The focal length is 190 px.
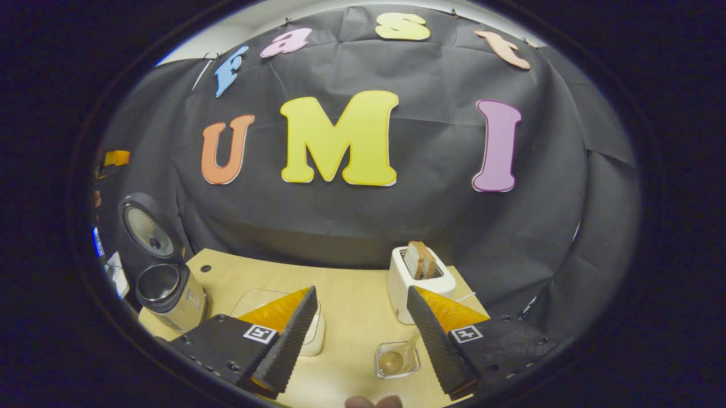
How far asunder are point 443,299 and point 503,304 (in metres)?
0.714

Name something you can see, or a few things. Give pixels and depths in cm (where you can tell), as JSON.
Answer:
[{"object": "clear chopstick holder", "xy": [412, 368]}, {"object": "white toaster", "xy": [420, 279]}, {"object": "cooker", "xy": [168, 292]}, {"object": "wooden table", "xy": [254, 274], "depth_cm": 55.8}, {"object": "clear rice container", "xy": [314, 337]}]

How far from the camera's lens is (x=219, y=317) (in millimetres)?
58

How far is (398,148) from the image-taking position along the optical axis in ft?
1.468

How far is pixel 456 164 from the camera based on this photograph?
0.421m

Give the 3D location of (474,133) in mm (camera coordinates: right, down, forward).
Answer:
(278, -210, 387)

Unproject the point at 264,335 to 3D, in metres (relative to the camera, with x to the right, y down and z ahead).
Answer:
(-0.045, 0.067, 0.056)

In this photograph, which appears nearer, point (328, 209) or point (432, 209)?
point (432, 209)

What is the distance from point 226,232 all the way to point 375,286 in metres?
0.672

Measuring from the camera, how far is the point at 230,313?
1.120 feet

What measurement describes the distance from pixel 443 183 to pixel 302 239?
464 mm

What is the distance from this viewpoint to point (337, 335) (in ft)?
1.093

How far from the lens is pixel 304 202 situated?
54.8 centimetres

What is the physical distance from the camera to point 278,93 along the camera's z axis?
473 mm

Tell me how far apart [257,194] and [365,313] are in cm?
54.3

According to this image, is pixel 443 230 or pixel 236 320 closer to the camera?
pixel 236 320

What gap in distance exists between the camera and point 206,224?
67.2 cm

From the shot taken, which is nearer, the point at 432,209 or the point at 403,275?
the point at 403,275
